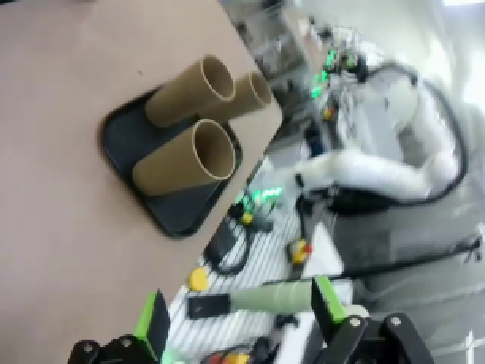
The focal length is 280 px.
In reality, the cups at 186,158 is 75 mm wide.
